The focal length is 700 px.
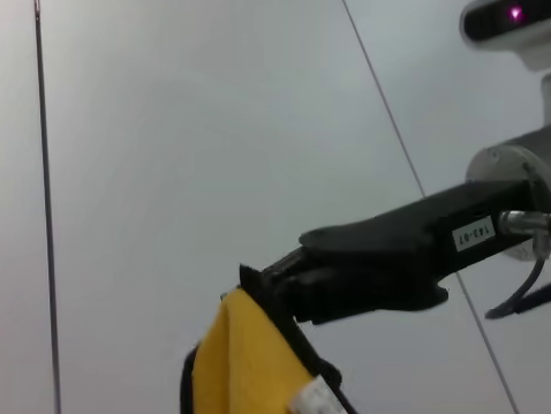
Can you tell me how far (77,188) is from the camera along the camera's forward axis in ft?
1.709

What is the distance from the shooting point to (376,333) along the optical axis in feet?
1.848

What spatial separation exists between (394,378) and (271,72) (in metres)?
0.310

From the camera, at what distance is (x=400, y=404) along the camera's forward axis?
53.9cm

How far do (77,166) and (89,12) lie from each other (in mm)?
170

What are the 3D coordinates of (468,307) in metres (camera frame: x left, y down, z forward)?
(-0.168, 0.087, 0.619)

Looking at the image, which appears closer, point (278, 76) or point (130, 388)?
point (130, 388)

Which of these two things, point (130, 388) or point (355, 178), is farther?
point (355, 178)

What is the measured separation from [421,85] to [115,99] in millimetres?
352

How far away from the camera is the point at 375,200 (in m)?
0.647

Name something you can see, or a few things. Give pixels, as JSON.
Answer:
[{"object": "pink light", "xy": [516, 10]}]

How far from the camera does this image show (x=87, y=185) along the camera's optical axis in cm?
52.6

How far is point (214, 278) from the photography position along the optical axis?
1.734 feet

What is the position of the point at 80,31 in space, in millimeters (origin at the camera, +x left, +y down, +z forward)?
(169, -152, 607)

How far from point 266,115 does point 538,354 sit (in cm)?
31.8

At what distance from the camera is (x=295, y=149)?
0.637 meters

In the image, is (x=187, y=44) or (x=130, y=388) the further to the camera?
(x=187, y=44)

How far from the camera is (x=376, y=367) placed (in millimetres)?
547
